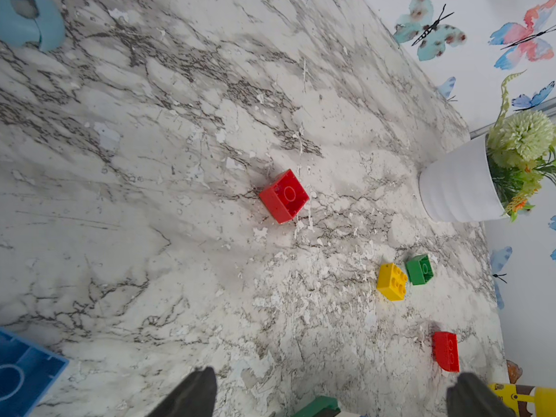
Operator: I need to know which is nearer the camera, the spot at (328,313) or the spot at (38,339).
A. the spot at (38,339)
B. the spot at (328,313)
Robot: A
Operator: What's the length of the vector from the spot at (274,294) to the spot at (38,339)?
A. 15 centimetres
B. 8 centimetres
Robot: A
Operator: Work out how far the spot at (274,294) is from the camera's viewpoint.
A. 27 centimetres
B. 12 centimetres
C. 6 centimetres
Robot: A
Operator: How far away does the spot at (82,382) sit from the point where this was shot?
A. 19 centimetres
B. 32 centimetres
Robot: A
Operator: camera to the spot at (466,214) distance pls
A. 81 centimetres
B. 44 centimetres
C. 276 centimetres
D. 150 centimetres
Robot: B
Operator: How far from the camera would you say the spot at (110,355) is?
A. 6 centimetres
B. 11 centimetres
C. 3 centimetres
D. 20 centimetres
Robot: D
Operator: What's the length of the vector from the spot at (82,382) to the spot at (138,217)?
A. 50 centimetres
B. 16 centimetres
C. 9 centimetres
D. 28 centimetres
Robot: C
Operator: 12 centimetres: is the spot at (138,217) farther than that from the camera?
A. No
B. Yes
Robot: B
